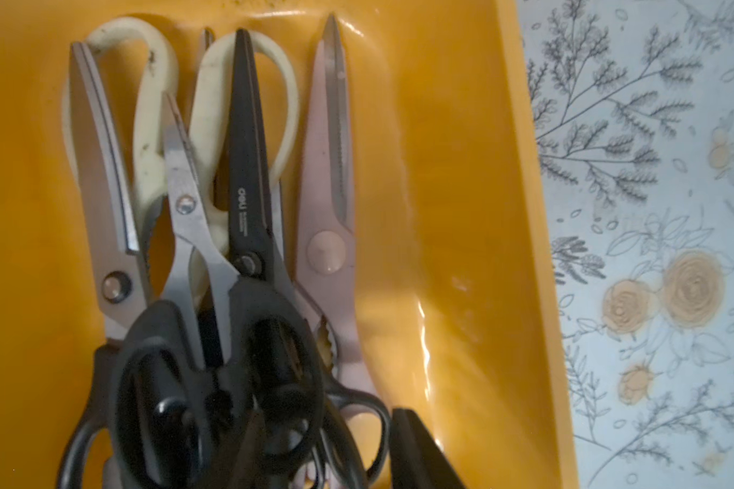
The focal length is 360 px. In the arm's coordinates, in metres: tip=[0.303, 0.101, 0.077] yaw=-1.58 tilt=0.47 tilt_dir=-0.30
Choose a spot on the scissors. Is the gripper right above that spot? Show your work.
Scissors: pixel (245, 212)
Going straight down, the gripper lands at: (322, 401)
Error right in the image ≈ -0.024 m
Error up in the image ≈ 0.054 m
Image right, in the arm's axes = (cos(yaw), sin(yaw)) = (cos(-1.58), sin(-1.58)) = (-0.009, -1.000)
Image up, in the arm's axes = (-sin(yaw), cos(yaw)) = (1.000, -0.009)
Move = error right × image right + error up × image up = -0.024 × (-0.009, -1.000) + 0.054 × (1.000, -0.009) = (0.054, 0.024) m
Target = tip + move = (0.303, 0.101) + (0.054, 0.024) = (0.357, 0.125) m
Length of the move = √(0.054² + 0.024²) = 0.059 m
Lined up (within 0.02 m)? 0.059 ≥ 0.02, so no
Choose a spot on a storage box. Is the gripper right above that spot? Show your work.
Storage box: pixel (458, 181)
Going straight down, the gripper lands at: (322, 401)
Error right in the image ≈ 0.048 m
Error up in the image ≈ 0.064 m
Image right, in the arm's axes = (cos(yaw), sin(yaw)) = (cos(-1.58), sin(-1.58)) = (-0.009, -1.000)
Image up, in the arm's axes = (-sin(yaw), cos(yaw)) = (1.000, -0.009)
Move = error right × image right + error up × image up = 0.048 × (-0.009, -1.000) + 0.064 × (1.000, -0.009) = (0.064, -0.049) m
Target = tip + move = (0.303, 0.101) + (0.064, -0.049) = (0.367, 0.052) m
Length of the move = √(0.064² + (-0.049)²) = 0.081 m
Lined up (within 0.02 m)? 0.081 ≥ 0.02, so no
